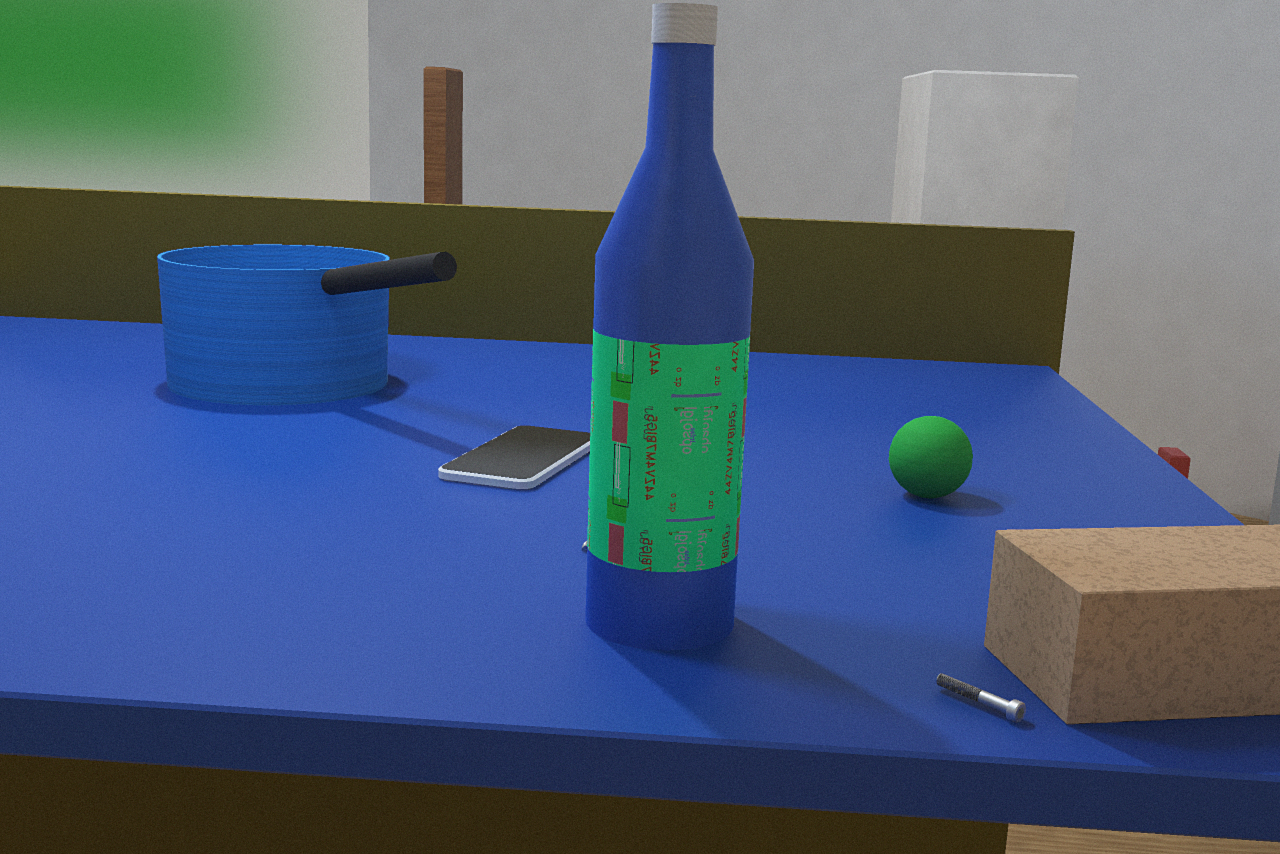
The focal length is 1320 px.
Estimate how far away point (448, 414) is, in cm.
110.7
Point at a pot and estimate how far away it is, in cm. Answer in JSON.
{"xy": [282, 320], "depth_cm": 110.0}
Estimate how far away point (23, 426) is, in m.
1.017
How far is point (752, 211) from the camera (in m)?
4.681
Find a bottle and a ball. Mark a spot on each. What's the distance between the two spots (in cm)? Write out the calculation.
Bottle: at (670, 369), depth ≈ 60.7 cm
Ball: at (930, 457), depth ≈ 88.3 cm
Difference in the image plane ≈ 18.6 cm
Depth difference = 88.3 − 60.7 = 27.6 cm
Distance = √(difference in the image plane² + depth difference²) = √(18.6² + 27.6²) = 33.3 cm
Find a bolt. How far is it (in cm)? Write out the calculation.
Position in the image: (984, 697)
Edge pixels: (937, 677), (1024, 714)
Span in the image = √((1024 − 937)² + (714 − 677)²) = 95 px
Physical span ≈ 4.4 cm
Depth = focal length × physical span ÷ span in the image = 1320 × 4.4 ÷ 95 = 61.1 cm
